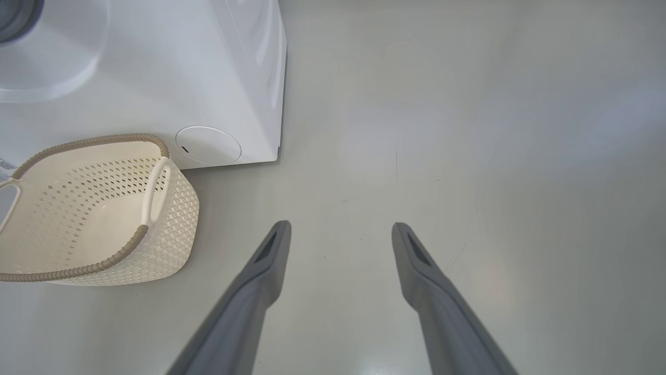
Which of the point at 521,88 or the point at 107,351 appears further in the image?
the point at 521,88

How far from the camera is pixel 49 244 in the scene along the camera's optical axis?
42.0cm

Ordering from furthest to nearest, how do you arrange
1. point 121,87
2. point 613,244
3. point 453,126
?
point 453,126
point 613,244
point 121,87

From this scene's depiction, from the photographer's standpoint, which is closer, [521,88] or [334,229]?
[334,229]

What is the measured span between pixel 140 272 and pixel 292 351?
0.781ft

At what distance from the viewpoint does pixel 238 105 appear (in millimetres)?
374

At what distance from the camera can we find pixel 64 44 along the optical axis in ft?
0.962

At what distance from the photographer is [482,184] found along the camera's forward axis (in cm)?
44.3

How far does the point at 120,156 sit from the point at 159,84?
191 mm

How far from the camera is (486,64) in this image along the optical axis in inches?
23.31

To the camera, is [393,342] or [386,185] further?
[386,185]

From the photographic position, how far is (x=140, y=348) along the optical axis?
373 millimetres

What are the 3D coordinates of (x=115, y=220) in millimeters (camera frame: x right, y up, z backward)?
(-422, -67, -489)

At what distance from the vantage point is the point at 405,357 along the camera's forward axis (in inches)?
13.17

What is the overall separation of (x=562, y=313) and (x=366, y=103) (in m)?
0.491

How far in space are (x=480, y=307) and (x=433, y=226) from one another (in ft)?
0.424

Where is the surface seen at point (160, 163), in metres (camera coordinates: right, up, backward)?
(-0.236, 0.031, -0.351)

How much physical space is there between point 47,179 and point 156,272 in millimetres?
285

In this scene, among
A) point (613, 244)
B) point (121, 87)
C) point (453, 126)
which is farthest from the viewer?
point (453, 126)

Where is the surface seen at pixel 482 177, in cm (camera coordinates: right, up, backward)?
(26.8, 1.5, -44.9)

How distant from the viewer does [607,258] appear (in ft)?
1.189

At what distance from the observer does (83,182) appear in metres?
0.466

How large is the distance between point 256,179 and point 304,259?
186 millimetres
